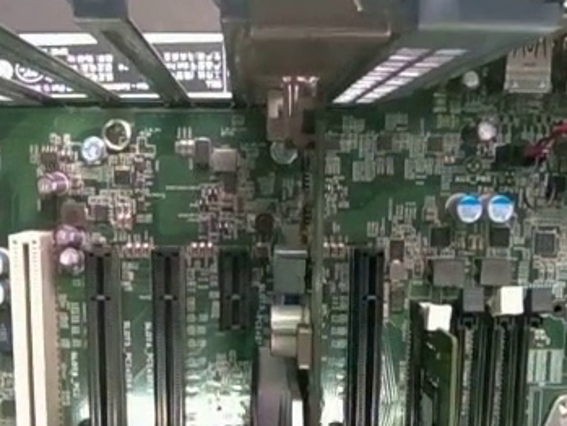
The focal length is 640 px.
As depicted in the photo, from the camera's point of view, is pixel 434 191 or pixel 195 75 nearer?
pixel 195 75

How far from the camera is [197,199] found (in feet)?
0.650

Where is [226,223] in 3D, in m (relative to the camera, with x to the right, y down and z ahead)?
(-0.018, 0.003, 0.199)

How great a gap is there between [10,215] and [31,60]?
83 millimetres

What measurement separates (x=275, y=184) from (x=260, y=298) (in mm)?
36

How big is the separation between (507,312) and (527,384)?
0.108 ft

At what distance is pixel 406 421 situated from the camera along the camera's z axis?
0.205m

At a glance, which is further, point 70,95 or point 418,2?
point 70,95

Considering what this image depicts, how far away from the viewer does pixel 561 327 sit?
0.207 metres

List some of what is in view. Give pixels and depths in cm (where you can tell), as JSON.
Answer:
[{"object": "thin edge-on gpu card", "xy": [283, 389]}, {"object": "green motherboard", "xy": [171, 225], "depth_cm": 19.8}]

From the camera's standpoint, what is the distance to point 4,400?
19.5cm

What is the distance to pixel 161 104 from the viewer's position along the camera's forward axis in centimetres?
19.6

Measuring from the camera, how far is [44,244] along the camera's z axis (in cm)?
18.7

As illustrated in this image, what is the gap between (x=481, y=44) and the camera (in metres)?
0.102

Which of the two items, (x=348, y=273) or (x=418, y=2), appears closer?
(x=418, y=2)

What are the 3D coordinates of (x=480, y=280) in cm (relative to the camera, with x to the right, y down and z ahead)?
(6.1, 2.1, 20.2)

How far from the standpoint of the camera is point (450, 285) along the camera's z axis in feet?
0.657

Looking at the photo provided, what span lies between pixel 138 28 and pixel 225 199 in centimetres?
10.3
